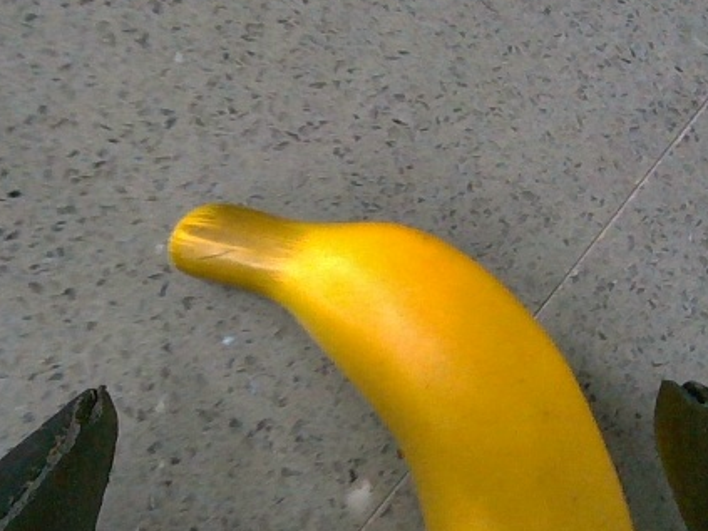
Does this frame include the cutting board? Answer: no
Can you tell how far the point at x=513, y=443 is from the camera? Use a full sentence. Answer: By my estimate, the point at x=513, y=443 is 12.4 cm from the camera.
